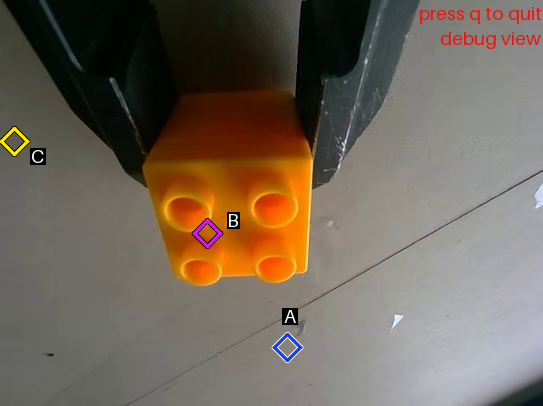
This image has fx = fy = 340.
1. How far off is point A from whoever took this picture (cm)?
Depth: 17.9 cm.
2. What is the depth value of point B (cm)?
Estimated at 7.5 cm.
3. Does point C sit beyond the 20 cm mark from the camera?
No.
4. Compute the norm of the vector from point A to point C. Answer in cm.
Roughly 15.2 cm in a straight line.
